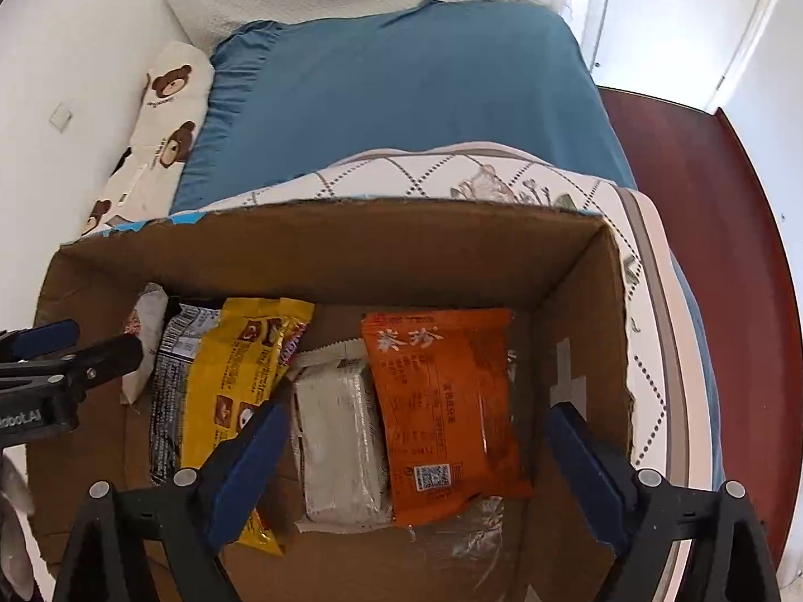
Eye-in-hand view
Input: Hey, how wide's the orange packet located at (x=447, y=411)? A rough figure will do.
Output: About 0.07 metres.
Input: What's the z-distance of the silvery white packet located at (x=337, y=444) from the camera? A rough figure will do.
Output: About 0.17 metres.
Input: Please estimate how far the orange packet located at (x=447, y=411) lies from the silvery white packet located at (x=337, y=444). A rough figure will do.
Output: About 0.06 metres.
